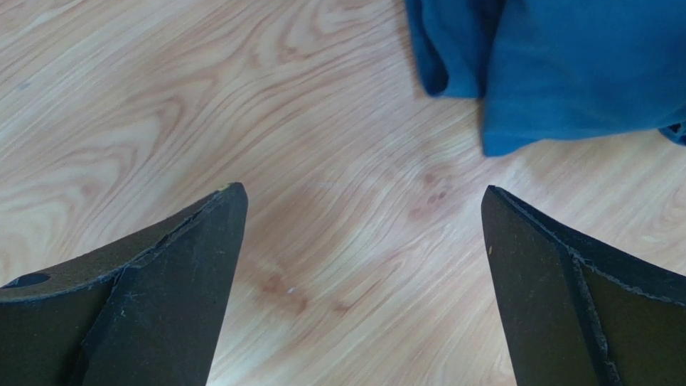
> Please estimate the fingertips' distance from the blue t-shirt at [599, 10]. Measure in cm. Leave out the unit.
11.6
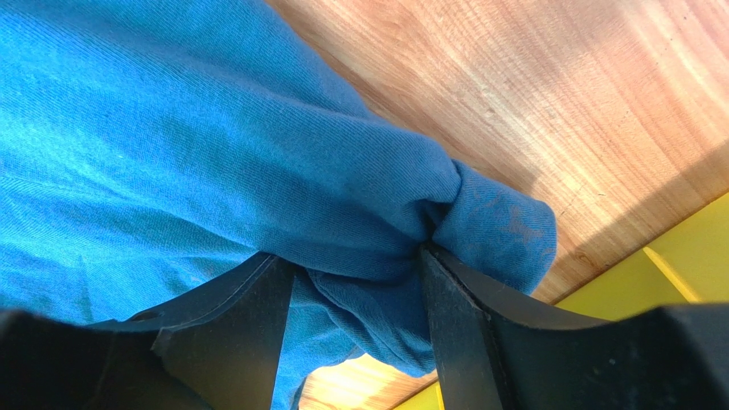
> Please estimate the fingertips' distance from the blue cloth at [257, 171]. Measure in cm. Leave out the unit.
5.3
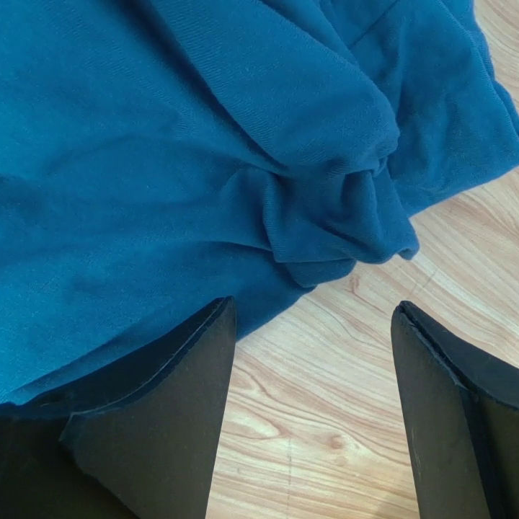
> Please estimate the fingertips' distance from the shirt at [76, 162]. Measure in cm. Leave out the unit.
8.6
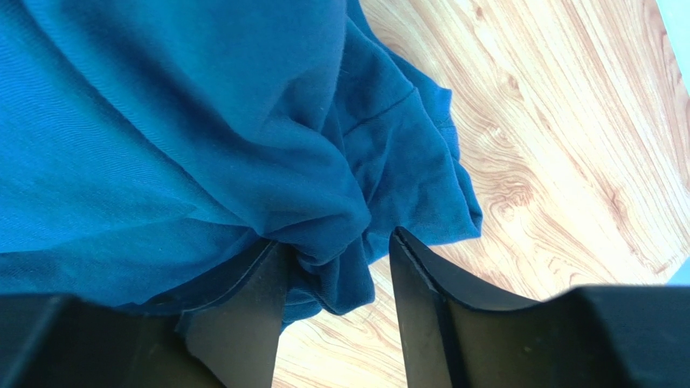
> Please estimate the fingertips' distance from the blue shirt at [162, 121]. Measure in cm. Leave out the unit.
8.3
